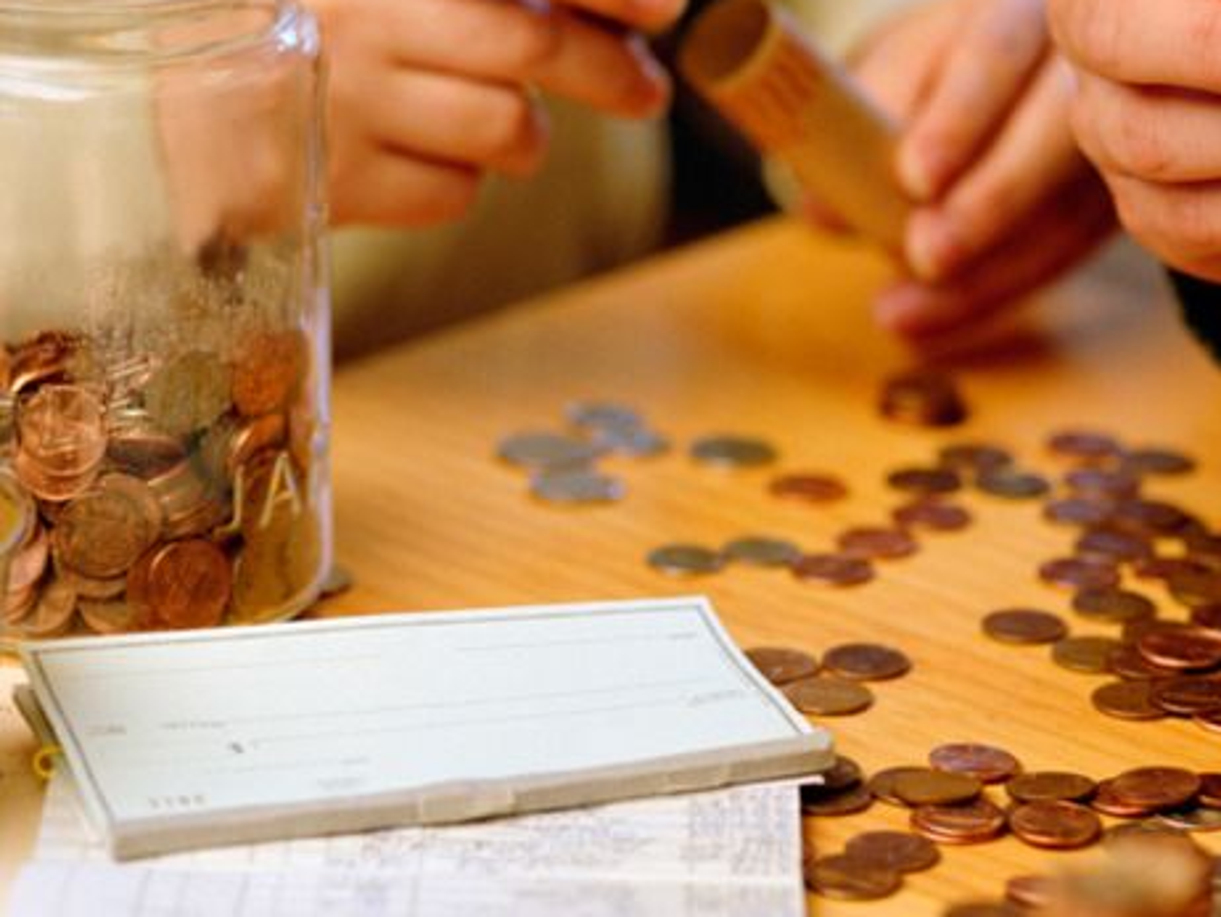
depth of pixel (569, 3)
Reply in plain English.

Its depth is about 83.9 centimetres.

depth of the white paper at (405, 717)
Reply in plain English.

Its depth is about 64.6 centimetres.

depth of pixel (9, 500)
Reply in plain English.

Its depth is about 66.3 centimetres.

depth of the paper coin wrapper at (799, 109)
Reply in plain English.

Its depth is about 87.0 centimetres.

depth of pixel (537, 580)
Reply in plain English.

Its depth is about 74.4 centimetres.

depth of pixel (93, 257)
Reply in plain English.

Its depth is about 67.9 centimetres.

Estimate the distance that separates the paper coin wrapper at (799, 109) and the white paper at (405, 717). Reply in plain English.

They're about 26.5 centimetres apart.

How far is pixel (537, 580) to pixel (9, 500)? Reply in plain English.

That's roughly 12.1 centimetres.

